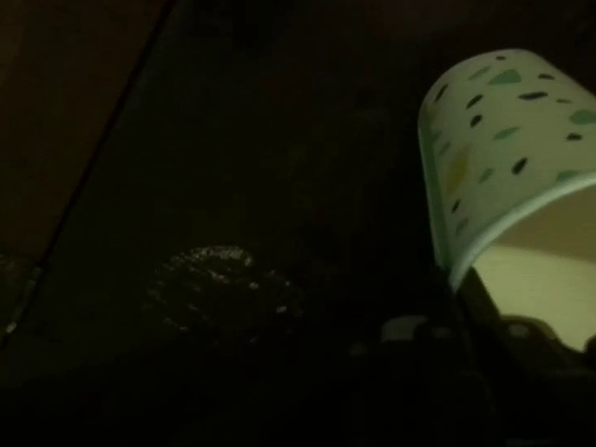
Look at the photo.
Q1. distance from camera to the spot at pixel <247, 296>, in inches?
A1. Roughly 11.8 inches

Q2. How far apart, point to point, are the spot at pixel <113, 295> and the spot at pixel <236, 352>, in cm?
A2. Roughly 6.9 centimetres

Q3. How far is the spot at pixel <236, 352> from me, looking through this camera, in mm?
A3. Roughly 317 millimetres

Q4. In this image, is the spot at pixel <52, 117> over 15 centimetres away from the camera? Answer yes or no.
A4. Yes

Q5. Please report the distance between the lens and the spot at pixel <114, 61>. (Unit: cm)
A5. Roughly 23.4 centimetres

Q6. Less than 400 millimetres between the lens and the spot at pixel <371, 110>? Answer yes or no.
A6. Yes

